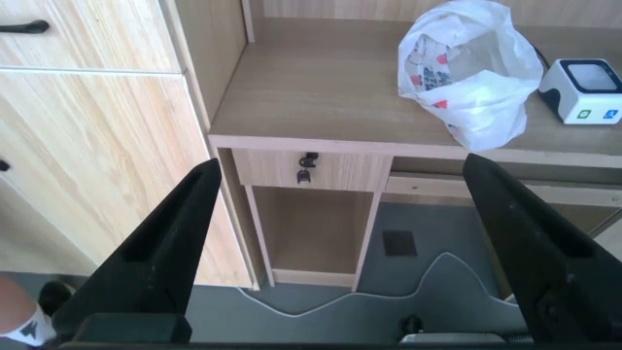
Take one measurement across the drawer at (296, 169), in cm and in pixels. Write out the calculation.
Physical size ≈ 26.8 cm
Edge pixels: (237, 167), (388, 173)
Size in the image = √((388 − 237)² + (173 − 167)²) = 151 px
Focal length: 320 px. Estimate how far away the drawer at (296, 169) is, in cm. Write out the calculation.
Depth = focal length × physical size / size in the image = 320 × 26.8 / 151 = 56.8 cm
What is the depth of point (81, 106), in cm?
47.6
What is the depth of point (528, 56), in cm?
53.5
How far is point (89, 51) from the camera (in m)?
0.411
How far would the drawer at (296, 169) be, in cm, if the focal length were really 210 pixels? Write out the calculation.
Depth = focal length × physical size / size in the image = 210 × 26.8 / 151 = 37.3 cm
